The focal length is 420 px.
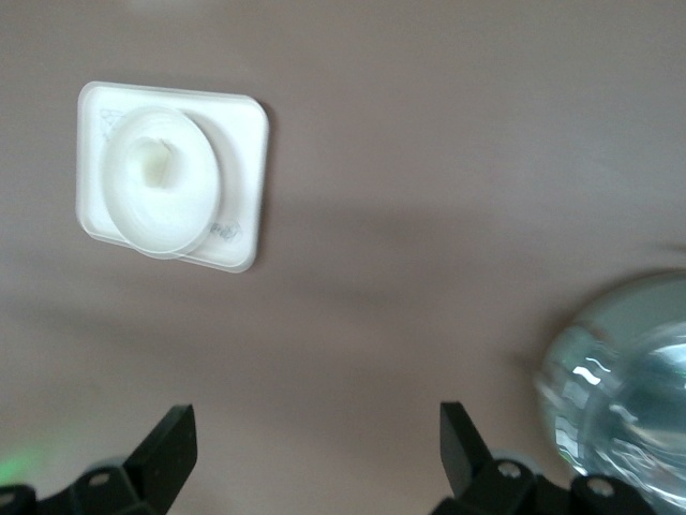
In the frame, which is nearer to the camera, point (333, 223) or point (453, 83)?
point (453, 83)

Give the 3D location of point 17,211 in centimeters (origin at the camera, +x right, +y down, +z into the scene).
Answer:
(-54.9, -7.9, 68.7)

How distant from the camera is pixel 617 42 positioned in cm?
38.4

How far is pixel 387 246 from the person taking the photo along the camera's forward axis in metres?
0.48

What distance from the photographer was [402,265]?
1.583 feet

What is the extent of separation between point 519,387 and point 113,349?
593 millimetres

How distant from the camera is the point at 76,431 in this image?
70.7 centimetres

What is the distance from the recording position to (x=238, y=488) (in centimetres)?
60.8

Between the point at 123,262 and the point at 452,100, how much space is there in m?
0.52

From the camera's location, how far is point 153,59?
1.827 feet

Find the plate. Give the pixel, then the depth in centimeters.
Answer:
(130, 205), 59.9 centimeters

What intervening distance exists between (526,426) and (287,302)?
31.7 cm

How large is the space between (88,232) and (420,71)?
538mm

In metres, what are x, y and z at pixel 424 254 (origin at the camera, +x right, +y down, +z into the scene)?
(0.090, -0.005, 0.472)

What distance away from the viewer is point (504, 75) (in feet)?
1.37

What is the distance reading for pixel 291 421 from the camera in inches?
22.17

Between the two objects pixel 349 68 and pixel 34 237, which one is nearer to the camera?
pixel 349 68

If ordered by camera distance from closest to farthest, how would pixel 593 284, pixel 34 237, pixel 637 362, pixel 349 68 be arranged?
pixel 637 362 → pixel 593 284 → pixel 349 68 → pixel 34 237

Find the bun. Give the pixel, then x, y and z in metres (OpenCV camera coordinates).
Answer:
(162,163), at (-0.249, -0.130, 0.560)
